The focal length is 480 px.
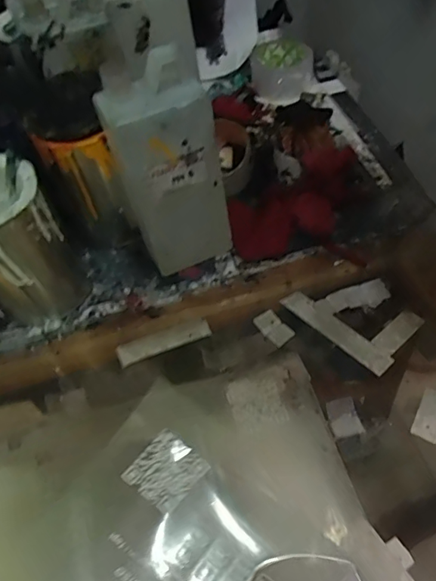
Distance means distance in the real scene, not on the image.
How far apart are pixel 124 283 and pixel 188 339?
0.358ft

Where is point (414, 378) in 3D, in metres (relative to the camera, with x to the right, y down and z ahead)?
(0.200, 0.090, 0.456)

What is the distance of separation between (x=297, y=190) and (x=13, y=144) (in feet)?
1.03

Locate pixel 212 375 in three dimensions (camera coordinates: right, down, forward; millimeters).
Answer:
(-4, 91, 489)

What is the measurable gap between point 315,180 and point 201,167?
0.19 m

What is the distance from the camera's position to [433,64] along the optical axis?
109.5cm

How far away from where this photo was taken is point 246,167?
0.65m

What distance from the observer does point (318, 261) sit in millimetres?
568

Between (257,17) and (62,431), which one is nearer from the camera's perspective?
(62,431)

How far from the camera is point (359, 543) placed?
0.36 m

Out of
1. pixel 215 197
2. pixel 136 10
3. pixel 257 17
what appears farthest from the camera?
pixel 257 17

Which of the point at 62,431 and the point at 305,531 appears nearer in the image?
the point at 305,531

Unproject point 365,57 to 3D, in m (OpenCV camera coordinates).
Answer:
(0.294, -0.443, 0.982)

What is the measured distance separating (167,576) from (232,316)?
0.28m

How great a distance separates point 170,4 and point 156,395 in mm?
459

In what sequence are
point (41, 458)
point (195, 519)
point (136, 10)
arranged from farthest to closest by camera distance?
1. point (136, 10)
2. point (41, 458)
3. point (195, 519)

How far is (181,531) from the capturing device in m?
0.36

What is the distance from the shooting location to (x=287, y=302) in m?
0.54

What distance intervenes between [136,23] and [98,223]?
0.736ft

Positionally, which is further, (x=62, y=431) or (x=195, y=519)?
(x=62, y=431)

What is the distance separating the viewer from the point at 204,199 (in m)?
0.53

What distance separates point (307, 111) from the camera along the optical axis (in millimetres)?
714

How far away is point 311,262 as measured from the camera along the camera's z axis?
569 millimetres
